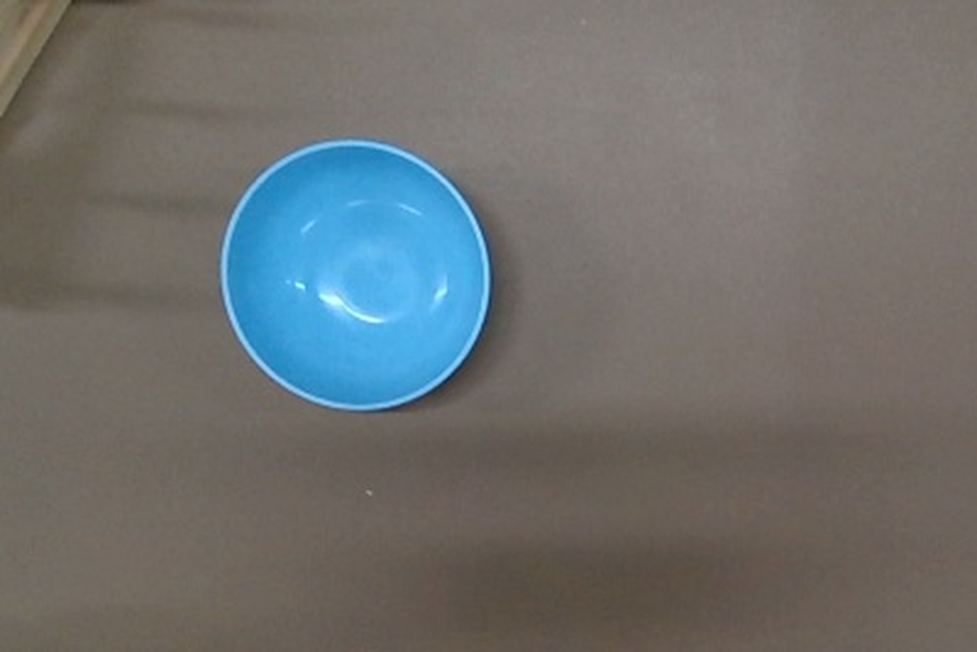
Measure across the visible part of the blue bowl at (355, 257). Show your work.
Actual size ≈ 13.5 cm
Opposite edges: (356, 142), (356, 409)
Size in pixels = 409 - 142 = 267 px
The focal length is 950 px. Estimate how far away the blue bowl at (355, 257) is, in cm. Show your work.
Distance = focal length · actual size / size in pixels = 950 · 13.5 / 267 = 48.0 cm
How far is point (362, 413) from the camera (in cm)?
53.5
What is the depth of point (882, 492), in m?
0.543
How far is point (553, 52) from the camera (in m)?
0.508
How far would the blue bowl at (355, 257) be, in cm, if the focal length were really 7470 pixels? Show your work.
Distance = focal length · actual size / size in pixels = 7470 · 13.5 / 267 = 377.7 cm
